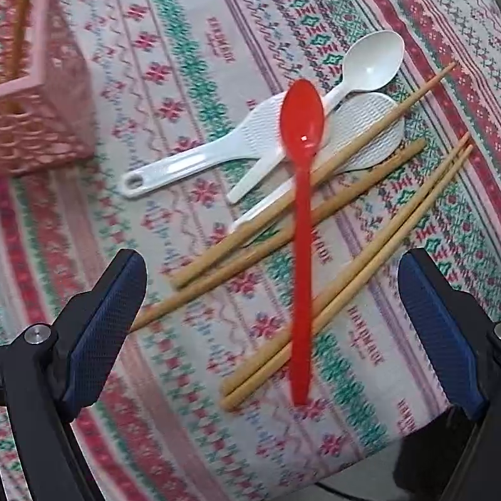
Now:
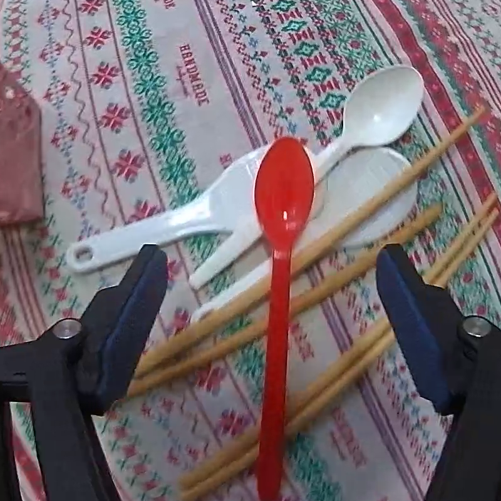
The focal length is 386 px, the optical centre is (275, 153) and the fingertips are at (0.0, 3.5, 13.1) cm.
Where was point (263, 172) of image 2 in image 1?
[285, 106]
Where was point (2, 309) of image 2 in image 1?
[54, 240]
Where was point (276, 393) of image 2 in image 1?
[304, 296]
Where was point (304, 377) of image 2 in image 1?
[324, 278]
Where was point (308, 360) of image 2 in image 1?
[327, 263]
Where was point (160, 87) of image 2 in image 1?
[194, 50]
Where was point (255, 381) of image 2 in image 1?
[285, 283]
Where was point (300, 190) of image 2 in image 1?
[314, 121]
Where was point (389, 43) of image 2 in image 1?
[375, 16]
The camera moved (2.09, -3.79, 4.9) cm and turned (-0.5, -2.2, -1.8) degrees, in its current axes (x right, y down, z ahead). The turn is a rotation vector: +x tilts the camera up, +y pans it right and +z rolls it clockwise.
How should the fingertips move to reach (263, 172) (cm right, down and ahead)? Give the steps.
In image 1: (285, 106)
Lens distortion: small
Without the rotation = (285, 106) rotated by (0.5, 2.2, 1.8) degrees = (301, 103)
Parallax in y = 103 - 172 = -69 px
Pixels from centre = 103 - 153 = -50 px
Depth = (focal length * move down - pixels from centre * move ahead) / parallax = (386 * (-3.79) - (-50) * 4.9) / (-69) = (-1462.94 - (-245)) / (-69) = -1217.94 / (-69) = 17.7 cm
Right of the camera = (x - centre x) * depth / focal length = (263 - 275) * 17.7 / 386 = -0.6 cm
Down from the camera = (y - centre y) * depth / focal length = (172 - 153) * 17.7 / 386 = 0.9 cm
Offset = (right, down, depth) - fingertips = (-0.6, 0.9, 17.7) - (0.0, 3.5, 13.1) = (-0.6, -2.6, 4.6) cm
Between the fingers? no
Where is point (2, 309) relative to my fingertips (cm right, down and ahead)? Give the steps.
In image 1: (54, 240)
Lens distortion: too large to triangulate
Depth by eye ≈ 15.7 cm
Right of the camera ≈ -14.7 cm
Down from the camera ≈ 8.4 cm
Offset = (right, down, depth) - fingertips = (-14.7, 8.4, 15.7) - (0.0, 3.5, 13.1) = (-14.7, 4.9, 2.6) cm
Between the fingers? no
